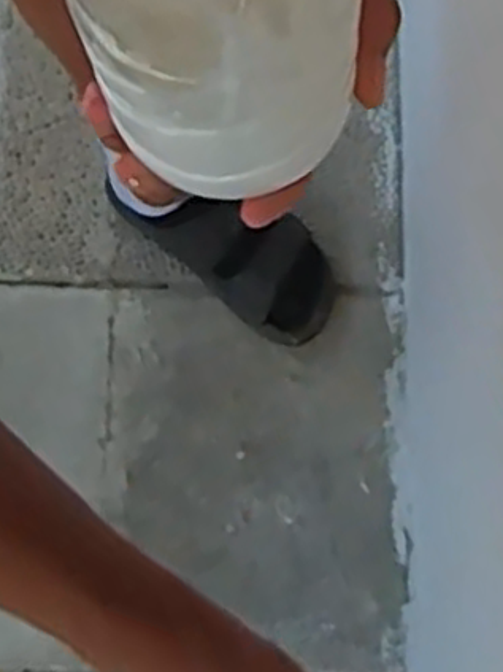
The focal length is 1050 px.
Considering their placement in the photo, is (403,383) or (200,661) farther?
(403,383)

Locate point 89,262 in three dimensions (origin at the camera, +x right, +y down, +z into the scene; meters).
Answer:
(-0.176, -0.080, 1.148)

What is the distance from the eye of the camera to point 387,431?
109.2cm

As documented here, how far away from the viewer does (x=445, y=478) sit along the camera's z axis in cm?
105.6

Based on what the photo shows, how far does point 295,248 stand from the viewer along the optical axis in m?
1.10

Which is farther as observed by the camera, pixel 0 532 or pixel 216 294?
pixel 216 294

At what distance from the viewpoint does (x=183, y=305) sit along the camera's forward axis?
1126 mm

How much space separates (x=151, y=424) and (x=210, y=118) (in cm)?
80.9

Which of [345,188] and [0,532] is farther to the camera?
[345,188]

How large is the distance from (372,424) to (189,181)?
0.76m

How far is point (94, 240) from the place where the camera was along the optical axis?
1152 millimetres

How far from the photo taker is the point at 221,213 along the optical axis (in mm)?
1061

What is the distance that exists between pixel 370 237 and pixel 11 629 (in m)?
0.55

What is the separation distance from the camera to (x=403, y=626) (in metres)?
1.02

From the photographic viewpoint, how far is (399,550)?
105.1 centimetres

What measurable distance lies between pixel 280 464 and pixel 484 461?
0.21 meters

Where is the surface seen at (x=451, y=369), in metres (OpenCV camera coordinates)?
(0.205, 0.034, 1.082)

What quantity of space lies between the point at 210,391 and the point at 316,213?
23.2cm

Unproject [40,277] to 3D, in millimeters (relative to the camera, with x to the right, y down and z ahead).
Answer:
(-229, -64, 1143)

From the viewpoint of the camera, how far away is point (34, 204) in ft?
3.83

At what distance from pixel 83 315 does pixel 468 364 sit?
40.9 cm
